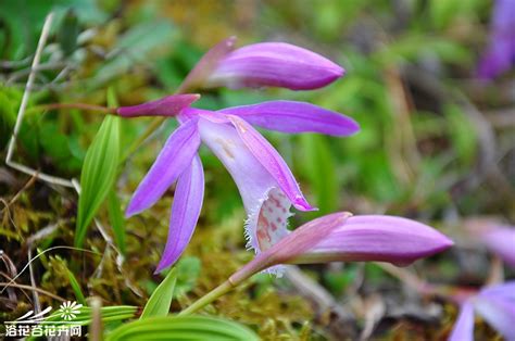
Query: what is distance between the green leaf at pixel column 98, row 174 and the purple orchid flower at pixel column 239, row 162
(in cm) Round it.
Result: 5 cm.
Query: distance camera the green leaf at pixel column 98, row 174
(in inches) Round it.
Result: 12 in.
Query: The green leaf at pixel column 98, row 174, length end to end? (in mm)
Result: 46 mm.
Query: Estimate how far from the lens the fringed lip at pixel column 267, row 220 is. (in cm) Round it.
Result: 29 cm.
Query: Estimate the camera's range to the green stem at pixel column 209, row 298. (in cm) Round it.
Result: 28 cm.
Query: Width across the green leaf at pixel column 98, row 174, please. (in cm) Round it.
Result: 1 cm.
